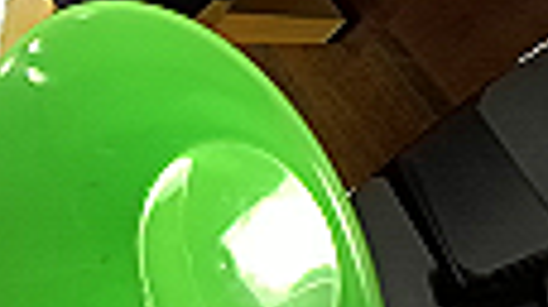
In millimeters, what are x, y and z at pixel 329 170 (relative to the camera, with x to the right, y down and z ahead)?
(14, 4, 106)

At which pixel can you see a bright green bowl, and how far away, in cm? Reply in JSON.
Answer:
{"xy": [137, 223], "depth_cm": 19.8}

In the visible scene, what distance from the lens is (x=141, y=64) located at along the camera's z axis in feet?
0.52

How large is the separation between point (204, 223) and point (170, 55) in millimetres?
72

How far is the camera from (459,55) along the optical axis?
34.39 inches

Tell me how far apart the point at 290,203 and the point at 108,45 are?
0.280ft

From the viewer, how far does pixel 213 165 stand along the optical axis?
7.15 inches

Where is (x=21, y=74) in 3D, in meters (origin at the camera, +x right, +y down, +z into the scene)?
(-0.092, -0.029, 0.165)

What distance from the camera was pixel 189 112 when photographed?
0.17 m

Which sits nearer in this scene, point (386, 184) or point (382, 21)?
point (386, 184)

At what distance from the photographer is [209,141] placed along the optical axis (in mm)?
181

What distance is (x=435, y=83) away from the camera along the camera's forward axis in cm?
91.7

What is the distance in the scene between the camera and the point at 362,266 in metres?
0.11

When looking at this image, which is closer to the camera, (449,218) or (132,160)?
(132,160)

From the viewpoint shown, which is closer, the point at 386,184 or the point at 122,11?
the point at 122,11

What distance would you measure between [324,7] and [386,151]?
357 millimetres

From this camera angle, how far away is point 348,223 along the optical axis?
0.346ft

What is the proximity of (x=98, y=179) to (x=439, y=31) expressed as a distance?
2.816 ft
